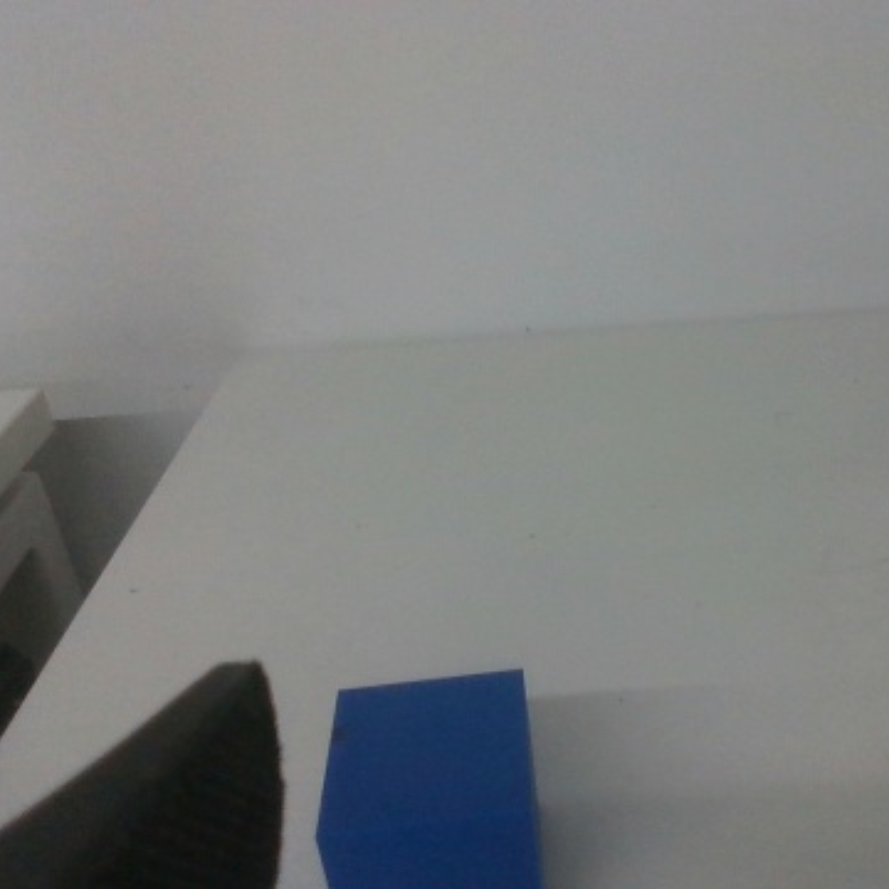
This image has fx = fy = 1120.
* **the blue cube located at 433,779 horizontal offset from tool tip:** 1.6 in left.
